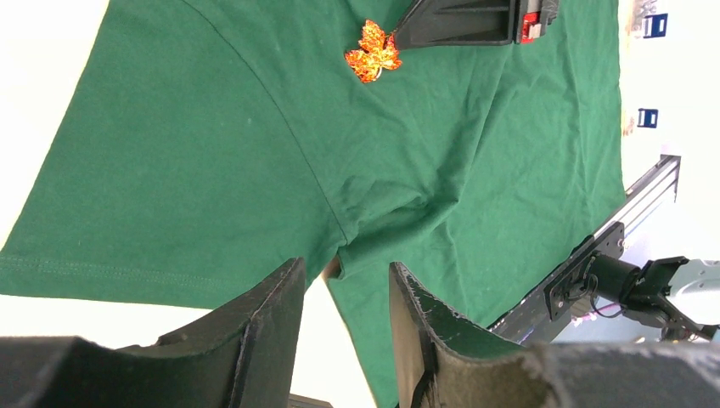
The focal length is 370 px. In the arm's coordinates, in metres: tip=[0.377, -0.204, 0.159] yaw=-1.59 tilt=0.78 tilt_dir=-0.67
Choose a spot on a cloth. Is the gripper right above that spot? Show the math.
Cloth: pixel (236, 161)
Spot straight below the gripper: (253, 197)
Gap right in the picture ~ -0.011 m
Gap up in the picture ~ 0.027 m
Picture right, in the arm's axes = (cos(yaw), sin(yaw)) = (cos(-1.59), sin(-1.59)) = (-0.019, -1.000)
Picture up, in the arm's axes = (-sin(yaw), cos(yaw)) = (1.000, -0.019)
Move = gap right * picture right + gap up * picture up = -0.011 * (-0.019, -1.000) + 0.027 * (1.000, -0.019) = (0.027, 0.010) m
Goal = tip + move = (0.377, -0.204) + (0.027, 0.010) = (0.404, -0.194) m
Length of the move = sqrt(0.027**2 + 0.010**2) = 0.029 m
Lined up (within 0.02 m)? 0.029 >= 0.02, so no
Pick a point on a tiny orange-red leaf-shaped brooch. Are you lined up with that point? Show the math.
Tiny orange-red leaf-shaped brooch: pixel (379, 54)
Spot straight below the gripper: (253, 197)
Gap right in the picture ~ 0.099 m
Gap up in the picture ~ 0.104 m
Picture right, in the arm's axes = (cos(yaw), sin(yaw)) = (cos(-1.59), sin(-1.59)) = (-0.019, -1.000)
Picture up, in the arm's axes = (-sin(yaw), cos(yaw)) = (1.000, -0.019)
Move = gap right * picture right + gap up * picture up = 0.099 * (-0.019, -1.000) + 0.104 * (1.000, -0.019) = (0.102, -0.101) m
Goal = tip + move = (0.377, -0.204) + (0.102, -0.101) = (0.479, -0.305) m
Length of the move = sqrt(0.102**2 + (-0.101)**2) = 0.144 m
Lined up (within 0.02 m)? 0.144 >= 0.02, so no
